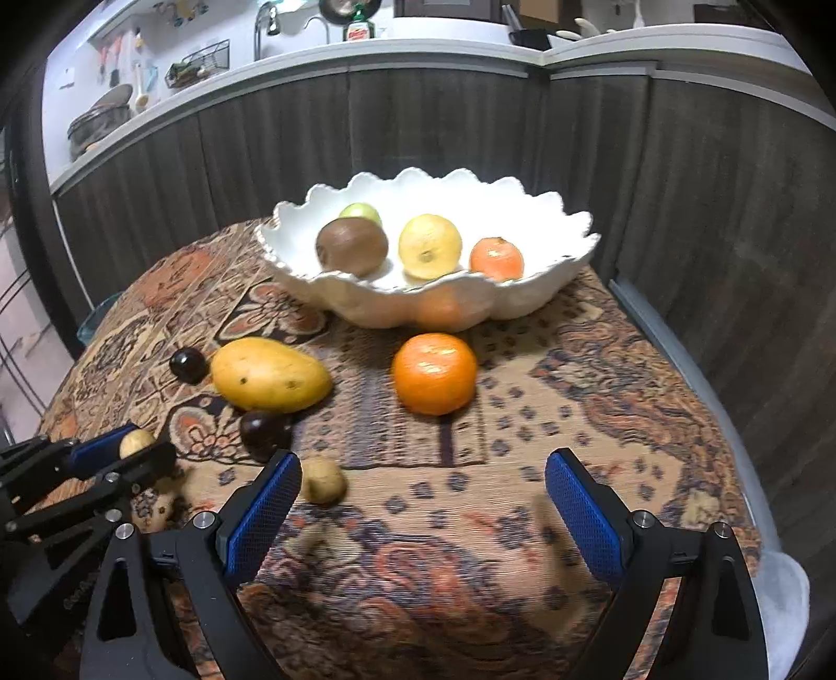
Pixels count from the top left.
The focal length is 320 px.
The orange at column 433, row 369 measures 4 centimetres across.
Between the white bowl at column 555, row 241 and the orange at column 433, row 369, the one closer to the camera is the orange.
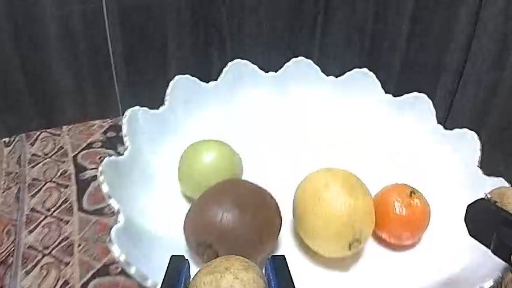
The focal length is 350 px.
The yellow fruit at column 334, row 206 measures 5 centimetres across.
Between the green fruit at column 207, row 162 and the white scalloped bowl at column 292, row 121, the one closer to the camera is the green fruit.
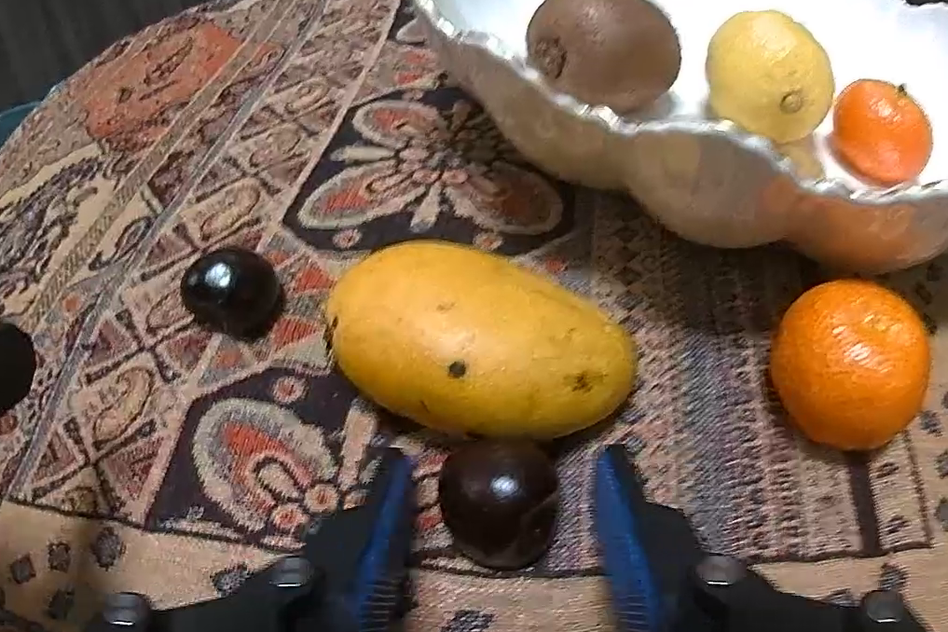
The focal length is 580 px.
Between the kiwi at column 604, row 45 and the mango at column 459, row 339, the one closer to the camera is the mango.
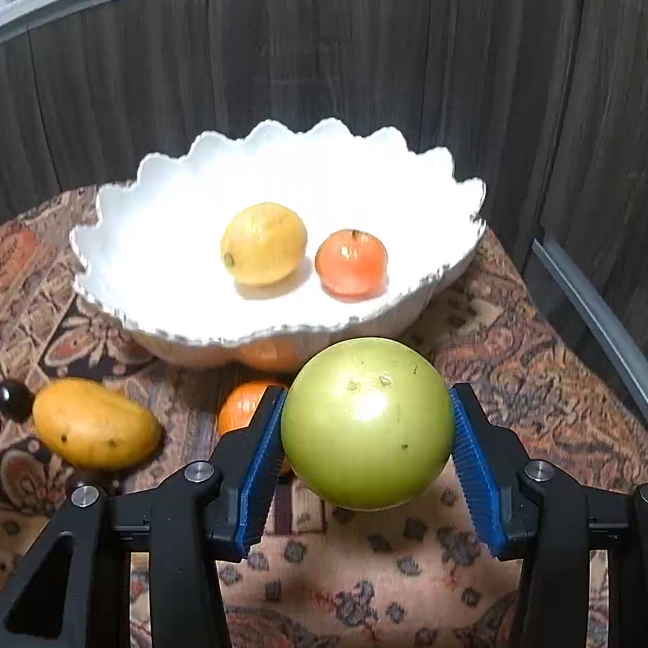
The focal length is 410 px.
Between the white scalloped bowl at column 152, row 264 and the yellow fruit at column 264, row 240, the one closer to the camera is the yellow fruit.
